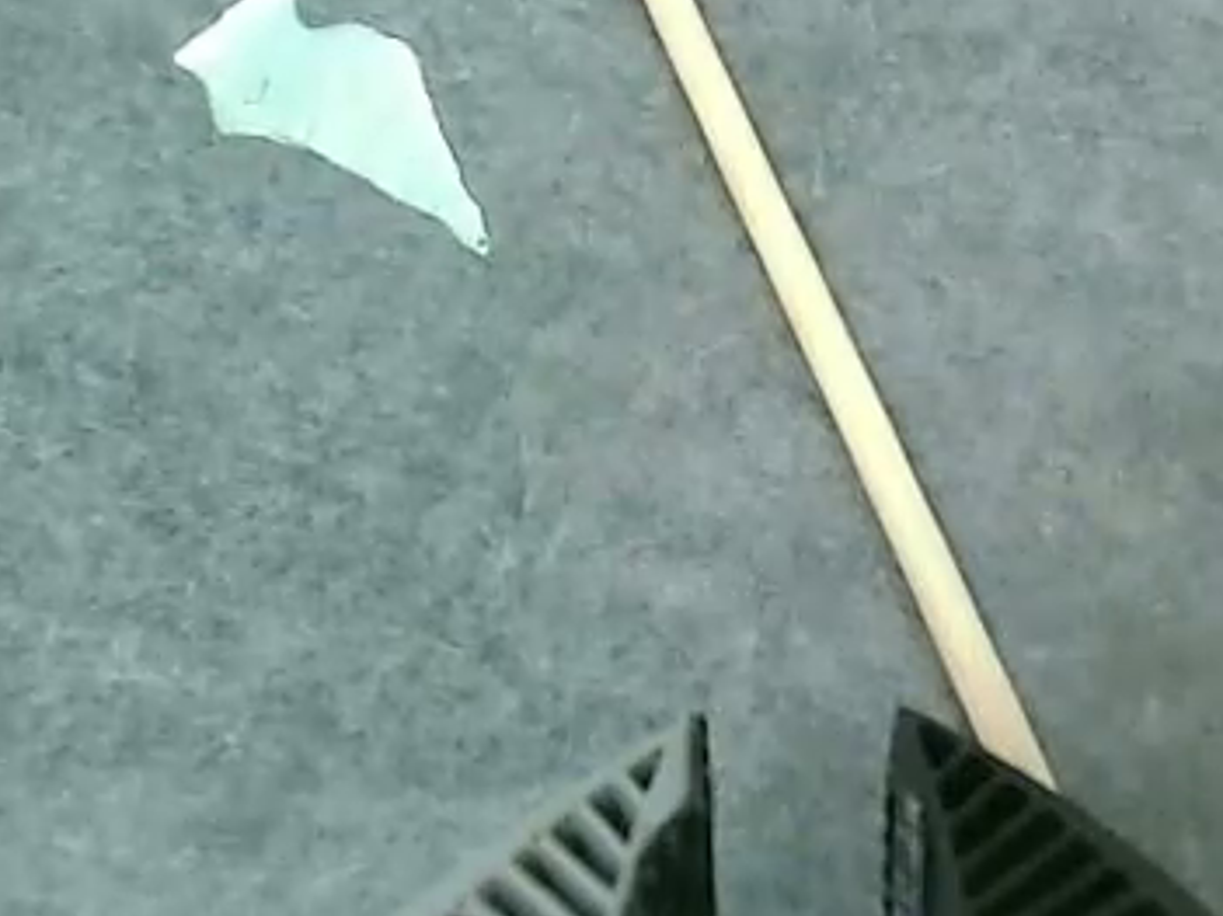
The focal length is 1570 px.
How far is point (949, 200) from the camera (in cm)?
19.7
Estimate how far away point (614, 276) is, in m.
0.186
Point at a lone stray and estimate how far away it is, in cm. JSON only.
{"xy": [817, 343], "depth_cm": 18.4}
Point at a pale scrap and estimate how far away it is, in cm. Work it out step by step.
Location: (329, 92)
Edge pixels: (222, 18), (483, 216)
Size in the image = √((483 − 222)² + (216 − 18)²) = 328 px
Physical size ≈ 4.0 cm
Distance from the camera = focal length × physical size ÷ size in the image = 1570 × 4.0 ÷ 328 = 19.1 cm
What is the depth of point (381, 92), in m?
0.190
